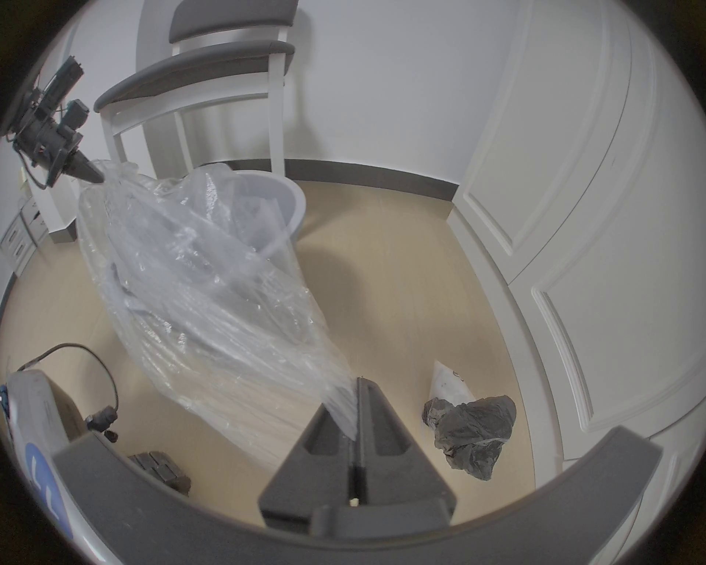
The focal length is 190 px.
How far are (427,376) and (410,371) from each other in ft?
0.115

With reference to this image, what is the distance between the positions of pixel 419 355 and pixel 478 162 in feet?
1.939

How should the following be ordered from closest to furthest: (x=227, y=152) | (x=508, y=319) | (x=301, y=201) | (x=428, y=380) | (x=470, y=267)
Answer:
(x=301, y=201) < (x=428, y=380) < (x=508, y=319) < (x=470, y=267) < (x=227, y=152)

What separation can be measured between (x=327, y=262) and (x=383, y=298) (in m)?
0.165

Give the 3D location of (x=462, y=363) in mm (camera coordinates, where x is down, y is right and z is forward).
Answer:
(167, 226, 342)

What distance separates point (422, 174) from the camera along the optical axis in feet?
2.428

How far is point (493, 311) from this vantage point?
1.414ft

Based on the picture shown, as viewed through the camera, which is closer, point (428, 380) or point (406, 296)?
point (428, 380)

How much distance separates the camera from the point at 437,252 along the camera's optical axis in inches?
21.87

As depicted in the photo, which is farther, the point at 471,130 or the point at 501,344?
the point at 471,130

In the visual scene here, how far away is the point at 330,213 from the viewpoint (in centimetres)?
61.0

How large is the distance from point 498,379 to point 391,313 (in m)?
0.285

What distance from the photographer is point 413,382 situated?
1.025ft

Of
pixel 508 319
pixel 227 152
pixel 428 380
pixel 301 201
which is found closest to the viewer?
pixel 301 201

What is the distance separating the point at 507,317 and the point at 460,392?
26.6cm

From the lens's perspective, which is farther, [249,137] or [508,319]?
[249,137]

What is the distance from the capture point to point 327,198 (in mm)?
680

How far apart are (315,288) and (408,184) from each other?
0.669 meters

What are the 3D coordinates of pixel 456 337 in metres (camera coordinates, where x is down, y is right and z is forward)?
(0.120, 0.228, 0.380)

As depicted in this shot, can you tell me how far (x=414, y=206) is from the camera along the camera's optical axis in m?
0.732

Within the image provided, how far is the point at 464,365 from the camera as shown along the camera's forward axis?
0.340m

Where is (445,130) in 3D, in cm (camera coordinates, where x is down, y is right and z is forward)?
(-60.3, 36.6, 58.3)

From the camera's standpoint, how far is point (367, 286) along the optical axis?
0.438 meters
